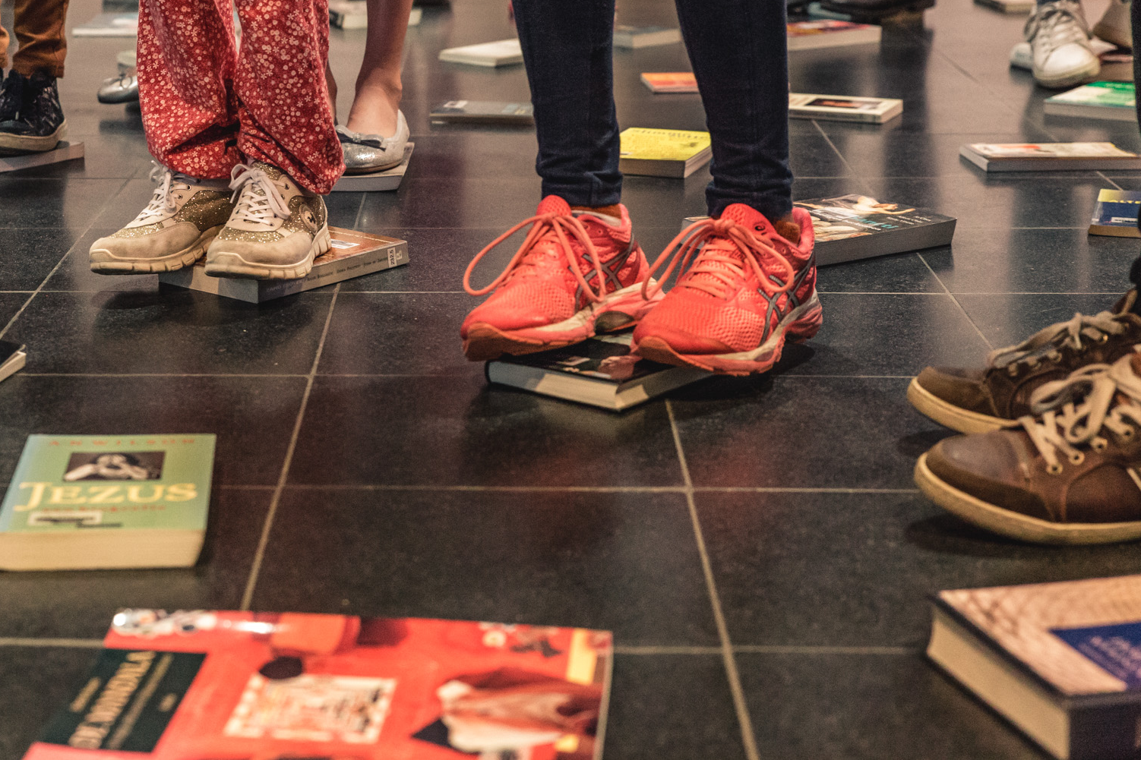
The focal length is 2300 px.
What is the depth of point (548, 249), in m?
1.944
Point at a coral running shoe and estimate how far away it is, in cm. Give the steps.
Location: (556, 283)
Opposite edges: (462, 344), (633, 235)
Apparent size = √((633 - 462)² + (344 - 235)²) = 203 px
True size ≈ 17.1 cm
Distance from the camera = focal length · true size / apparent size = 2300 · 17.1 / 203 = 193.7 cm
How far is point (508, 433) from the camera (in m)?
1.855
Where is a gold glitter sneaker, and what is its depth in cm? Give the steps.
Location: (165, 228)
Opposite edges: (94, 272), (228, 188)
Apparent size = √((228 - 94)² + (272 - 188)²) = 158 px
True size ≈ 15.2 cm
Distance from the camera = focal length · true size / apparent size = 2300 · 15.2 / 158 = 221.3 cm
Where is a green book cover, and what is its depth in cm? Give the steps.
Location: (110, 484)
Opposite edges: (7, 493), (211, 474)
Apparent size = √((211 - 7)² + (493 - 474)²) = 205 px
True size ≈ 15.3 cm
Distance from the camera = focal length · true size / apparent size = 2300 · 15.3 / 205 = 171.7 cm
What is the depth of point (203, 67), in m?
2.203
